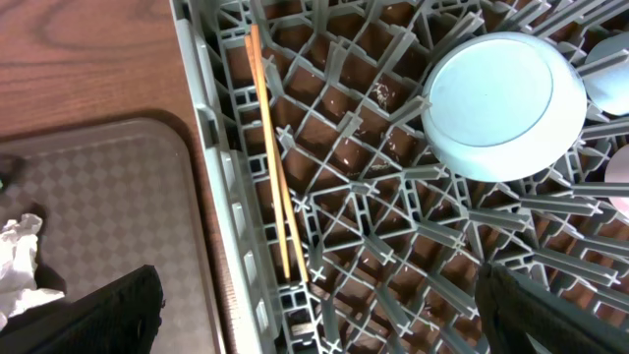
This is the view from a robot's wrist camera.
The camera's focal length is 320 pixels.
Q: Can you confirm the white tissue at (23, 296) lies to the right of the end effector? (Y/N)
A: N.
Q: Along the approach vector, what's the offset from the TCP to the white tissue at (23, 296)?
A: 15 cm more.
